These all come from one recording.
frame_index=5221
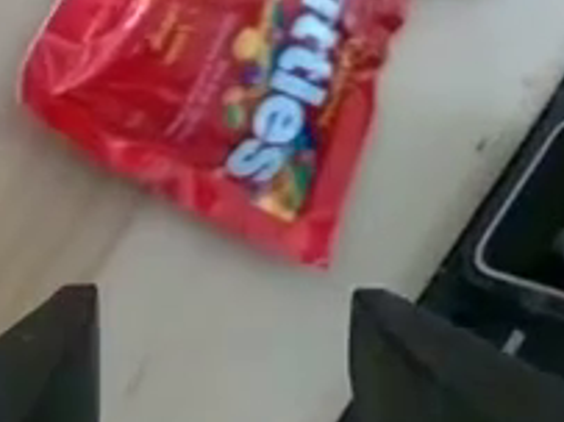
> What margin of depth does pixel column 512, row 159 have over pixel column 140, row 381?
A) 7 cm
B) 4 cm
B
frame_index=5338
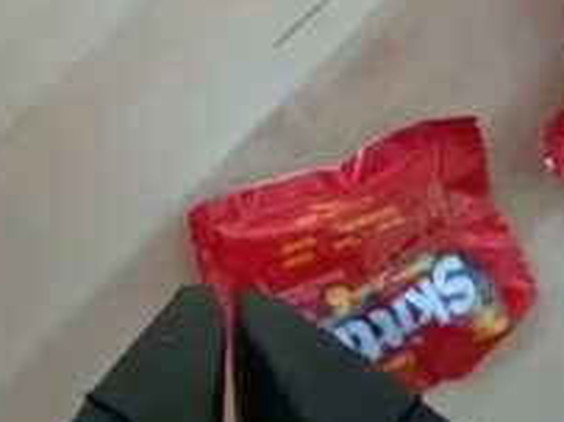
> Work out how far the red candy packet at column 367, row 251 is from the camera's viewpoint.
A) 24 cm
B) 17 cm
A
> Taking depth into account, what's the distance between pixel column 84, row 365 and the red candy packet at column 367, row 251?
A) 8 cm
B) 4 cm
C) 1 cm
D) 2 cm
A
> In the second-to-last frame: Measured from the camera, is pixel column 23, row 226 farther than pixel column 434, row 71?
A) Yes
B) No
B
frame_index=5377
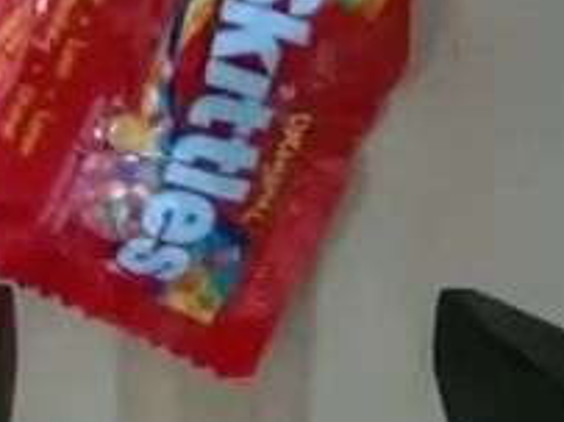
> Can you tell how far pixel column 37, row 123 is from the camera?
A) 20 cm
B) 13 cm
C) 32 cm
B
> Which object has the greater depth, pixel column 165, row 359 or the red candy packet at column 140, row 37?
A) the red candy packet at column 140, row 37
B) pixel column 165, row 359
B
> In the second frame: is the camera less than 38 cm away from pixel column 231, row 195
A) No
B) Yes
B
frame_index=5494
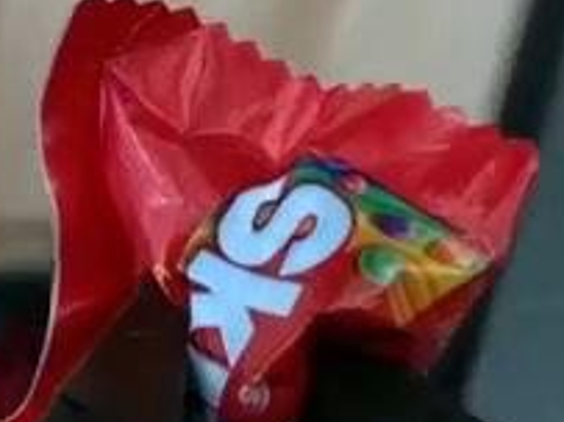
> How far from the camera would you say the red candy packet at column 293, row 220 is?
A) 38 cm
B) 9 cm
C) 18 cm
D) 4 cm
B
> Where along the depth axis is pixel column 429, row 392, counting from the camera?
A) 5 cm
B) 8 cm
B
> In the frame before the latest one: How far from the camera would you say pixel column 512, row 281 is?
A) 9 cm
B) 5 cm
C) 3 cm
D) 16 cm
D
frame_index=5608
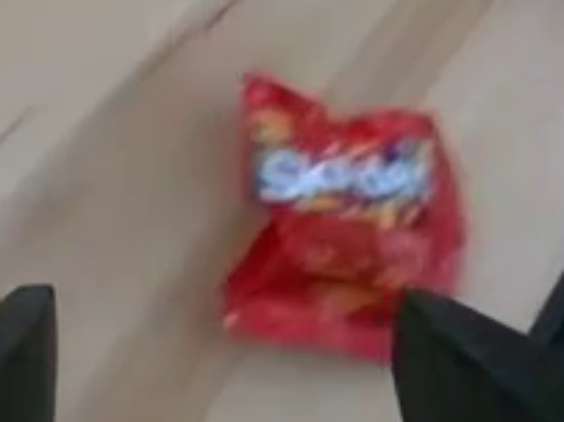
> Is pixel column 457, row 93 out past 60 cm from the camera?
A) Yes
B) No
B
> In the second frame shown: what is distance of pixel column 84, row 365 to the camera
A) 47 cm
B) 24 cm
B
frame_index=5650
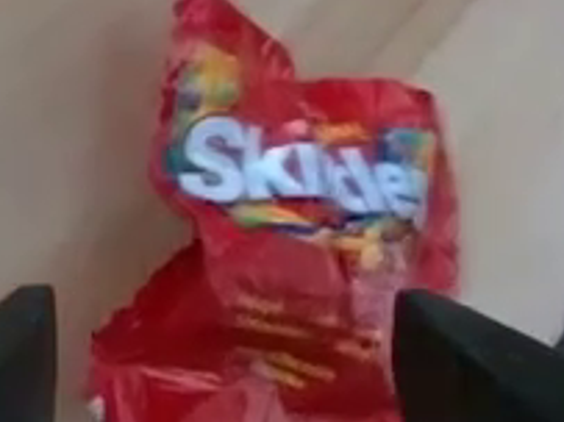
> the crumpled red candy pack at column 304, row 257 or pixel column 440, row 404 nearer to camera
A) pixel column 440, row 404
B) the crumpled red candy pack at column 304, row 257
A
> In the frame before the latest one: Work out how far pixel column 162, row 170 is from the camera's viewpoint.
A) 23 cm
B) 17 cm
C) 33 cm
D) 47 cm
A
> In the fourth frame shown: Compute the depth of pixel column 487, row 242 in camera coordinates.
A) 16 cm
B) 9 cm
B
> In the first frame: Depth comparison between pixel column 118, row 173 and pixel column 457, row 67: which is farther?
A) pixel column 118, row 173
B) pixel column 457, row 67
B
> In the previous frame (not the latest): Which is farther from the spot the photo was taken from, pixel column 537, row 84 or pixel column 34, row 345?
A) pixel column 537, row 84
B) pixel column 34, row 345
A
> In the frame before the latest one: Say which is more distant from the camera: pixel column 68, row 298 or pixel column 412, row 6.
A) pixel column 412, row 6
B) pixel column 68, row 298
A
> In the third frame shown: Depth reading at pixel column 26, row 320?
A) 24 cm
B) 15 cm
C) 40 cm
B
